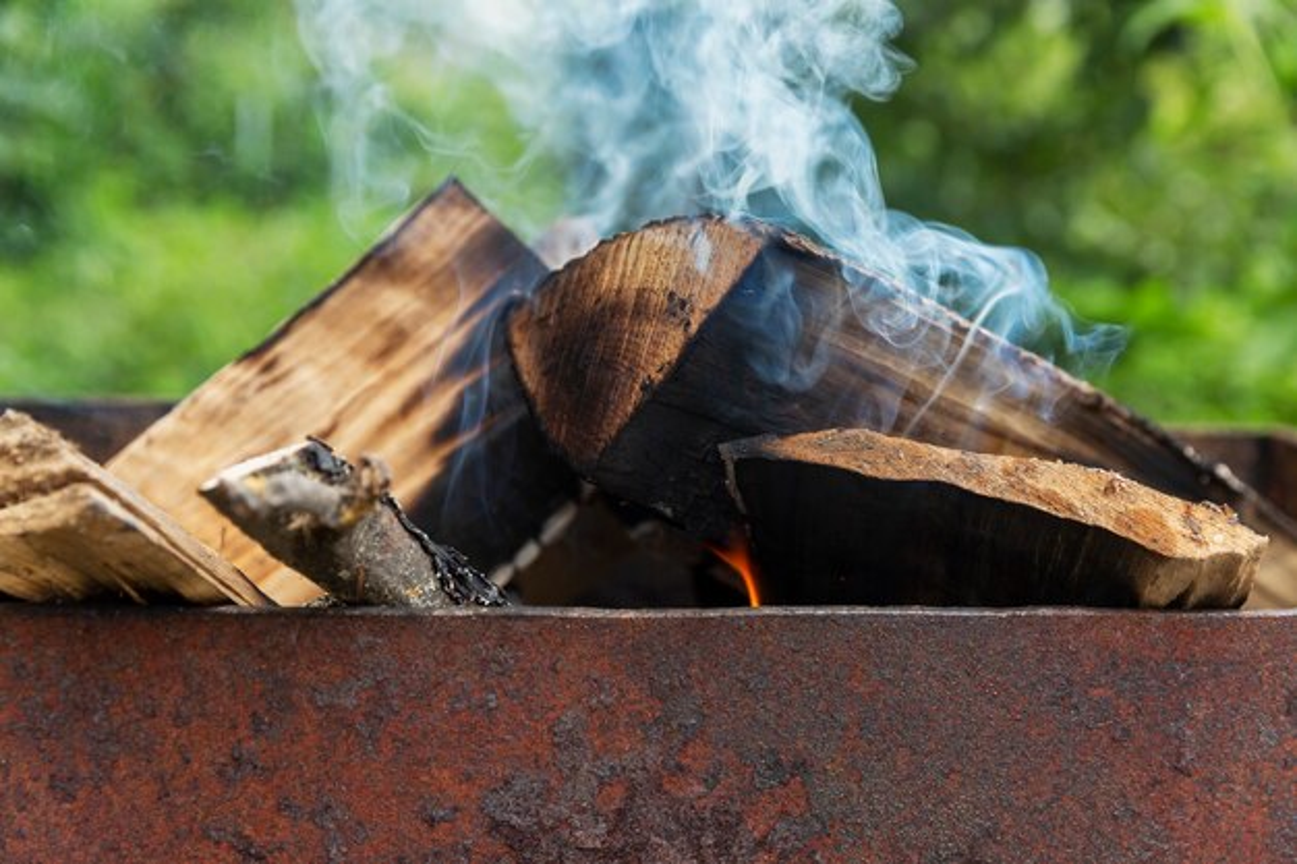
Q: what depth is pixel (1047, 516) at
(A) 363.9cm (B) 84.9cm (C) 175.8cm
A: B
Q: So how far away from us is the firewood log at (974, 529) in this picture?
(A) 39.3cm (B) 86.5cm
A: B
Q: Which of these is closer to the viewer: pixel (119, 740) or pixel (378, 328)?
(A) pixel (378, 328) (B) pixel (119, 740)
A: B
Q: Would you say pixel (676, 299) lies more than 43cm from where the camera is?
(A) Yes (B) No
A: A
